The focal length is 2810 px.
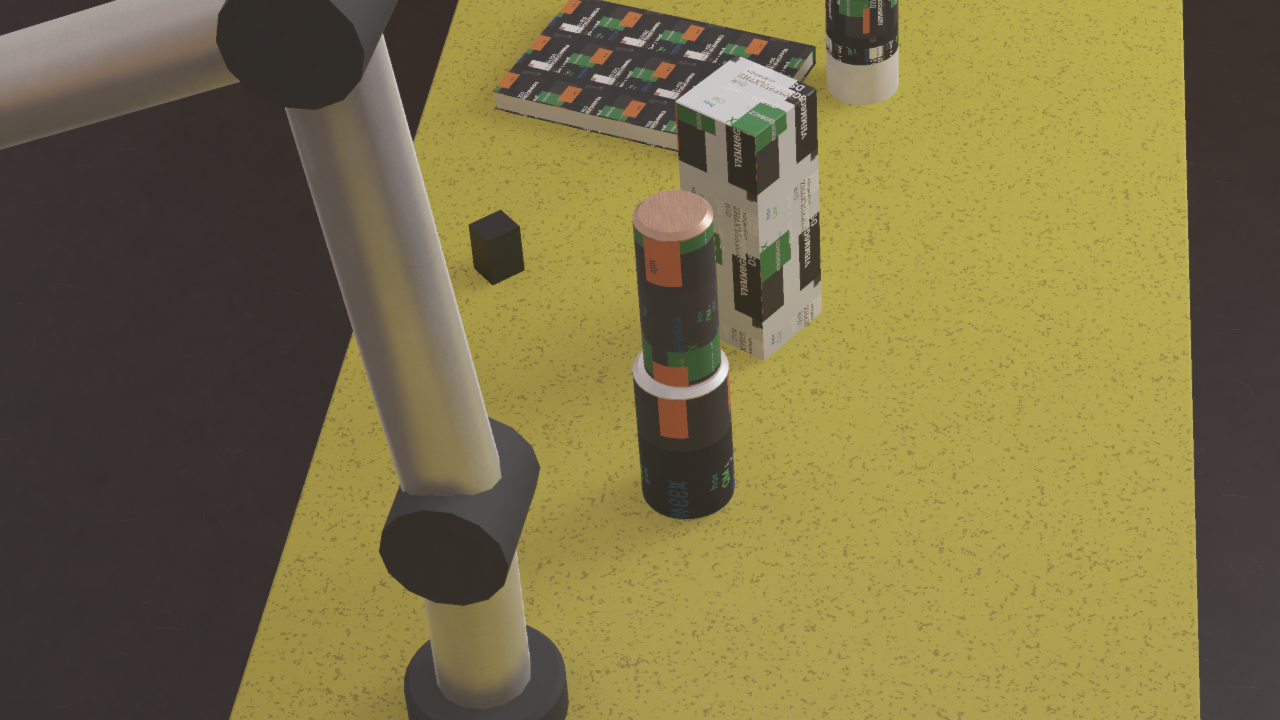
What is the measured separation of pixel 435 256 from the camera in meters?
1.599

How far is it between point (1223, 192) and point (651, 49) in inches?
52.38

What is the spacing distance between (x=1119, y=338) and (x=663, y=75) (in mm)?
482

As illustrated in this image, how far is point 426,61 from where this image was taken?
12.571ft

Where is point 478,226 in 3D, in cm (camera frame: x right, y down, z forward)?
(-12.5, -10.4, 217.8)

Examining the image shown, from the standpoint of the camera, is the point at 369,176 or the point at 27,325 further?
the point at 27,325

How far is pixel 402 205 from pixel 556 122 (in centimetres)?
79.9

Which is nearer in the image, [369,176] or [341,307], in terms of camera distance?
[369,176]

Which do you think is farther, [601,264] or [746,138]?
[601,264]

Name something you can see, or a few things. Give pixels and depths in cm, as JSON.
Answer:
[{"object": "book", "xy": [630, 68], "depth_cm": 237.1}, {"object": "box", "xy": [756, 198], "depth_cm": 200.4}]

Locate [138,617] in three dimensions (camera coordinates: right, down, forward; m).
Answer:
(-0.546, 0.280, 3.059)

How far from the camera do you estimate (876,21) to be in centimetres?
229.1

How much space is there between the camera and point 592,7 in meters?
2.444

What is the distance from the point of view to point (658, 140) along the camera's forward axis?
7.586 feet

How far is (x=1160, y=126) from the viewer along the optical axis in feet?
7.532

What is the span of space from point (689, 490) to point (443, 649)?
0.825ft

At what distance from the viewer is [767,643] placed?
1886 mm

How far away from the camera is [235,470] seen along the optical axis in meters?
3.229
